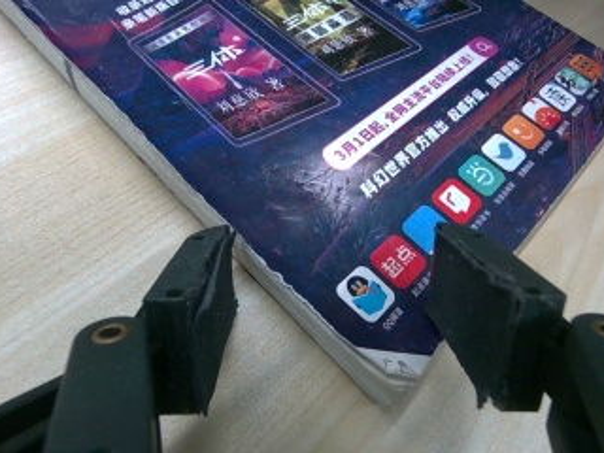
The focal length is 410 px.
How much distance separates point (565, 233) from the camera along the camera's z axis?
0.448ft

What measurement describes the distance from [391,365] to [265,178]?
61 mm

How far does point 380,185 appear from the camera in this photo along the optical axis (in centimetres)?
12.4

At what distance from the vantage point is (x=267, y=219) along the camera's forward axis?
0.112m

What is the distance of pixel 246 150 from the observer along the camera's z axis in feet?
0.405

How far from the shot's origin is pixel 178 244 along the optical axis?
11.6 centimetres

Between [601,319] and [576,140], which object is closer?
[601,319]

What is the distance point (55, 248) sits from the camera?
11.1 cm

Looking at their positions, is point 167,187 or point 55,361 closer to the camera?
point 55,361

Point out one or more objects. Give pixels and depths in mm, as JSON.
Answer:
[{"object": "slick cover", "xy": [352, 121], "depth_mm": 135}]

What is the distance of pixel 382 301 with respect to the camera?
10.5 centimetres

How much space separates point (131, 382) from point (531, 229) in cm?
12.0

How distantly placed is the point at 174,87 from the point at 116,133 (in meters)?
0.024

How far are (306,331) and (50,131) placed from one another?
0.102 meters

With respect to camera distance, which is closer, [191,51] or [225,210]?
[225,210]

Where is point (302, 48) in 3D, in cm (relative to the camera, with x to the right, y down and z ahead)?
(0.0, -6.5, 15.0)

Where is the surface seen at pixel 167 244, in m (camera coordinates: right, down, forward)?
(-0.038, 0.005, 0.116)

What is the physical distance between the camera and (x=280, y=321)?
110 mm
